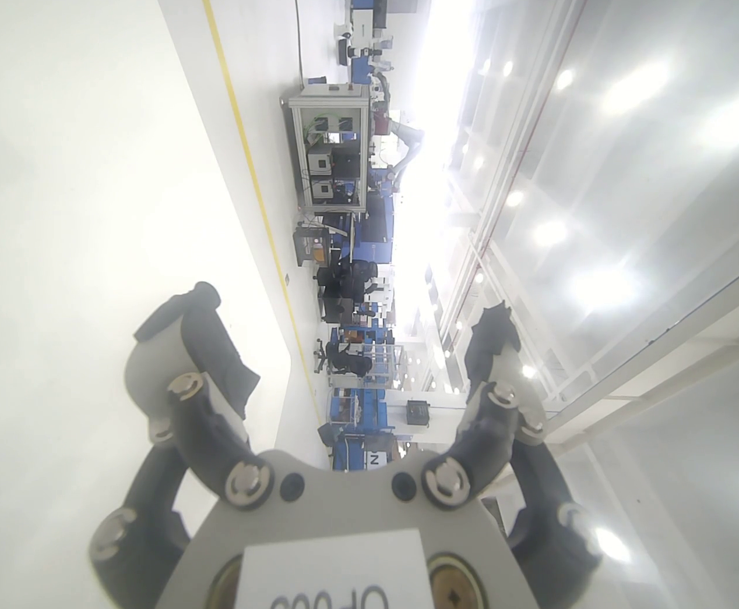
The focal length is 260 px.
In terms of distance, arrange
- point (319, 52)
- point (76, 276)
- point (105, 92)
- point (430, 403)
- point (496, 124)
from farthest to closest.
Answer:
1. point (430, 403)
2. point (496, 124)
3. point (319, 52)
4. point (105, 92)
5. point (76, 276)

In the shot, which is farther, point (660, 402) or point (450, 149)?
point (450, 149)

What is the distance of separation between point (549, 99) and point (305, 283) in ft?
16.090

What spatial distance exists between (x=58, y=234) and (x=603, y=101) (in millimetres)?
5372

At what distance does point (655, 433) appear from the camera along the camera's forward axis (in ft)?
13.069

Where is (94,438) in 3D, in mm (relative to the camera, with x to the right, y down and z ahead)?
(-276, 134, 245)

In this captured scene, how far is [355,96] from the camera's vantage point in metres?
2.716

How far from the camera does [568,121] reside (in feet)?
13.278

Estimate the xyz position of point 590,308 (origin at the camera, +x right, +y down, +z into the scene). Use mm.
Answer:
(3186, 54, 3974)

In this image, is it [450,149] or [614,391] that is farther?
[450,149]

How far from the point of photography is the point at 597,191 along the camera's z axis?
3.669 meters

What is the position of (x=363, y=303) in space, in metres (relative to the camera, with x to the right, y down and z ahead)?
(-0.154, -0.031, 5.396)

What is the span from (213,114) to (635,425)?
6404 millimetres

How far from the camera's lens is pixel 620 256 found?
137.31 inches

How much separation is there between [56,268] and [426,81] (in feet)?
20.778

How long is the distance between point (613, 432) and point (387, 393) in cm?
413.8

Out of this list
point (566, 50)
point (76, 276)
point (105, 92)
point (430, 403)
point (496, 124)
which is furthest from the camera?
point (430, 403)

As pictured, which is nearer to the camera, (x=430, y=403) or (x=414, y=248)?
(x=414, y=248)

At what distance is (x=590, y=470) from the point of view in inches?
191.47

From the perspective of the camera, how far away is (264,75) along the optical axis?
7.041 ft

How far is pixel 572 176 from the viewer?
13.215 ft

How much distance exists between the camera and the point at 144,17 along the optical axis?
29.1 cm

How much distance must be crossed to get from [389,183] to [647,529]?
20.479 feet
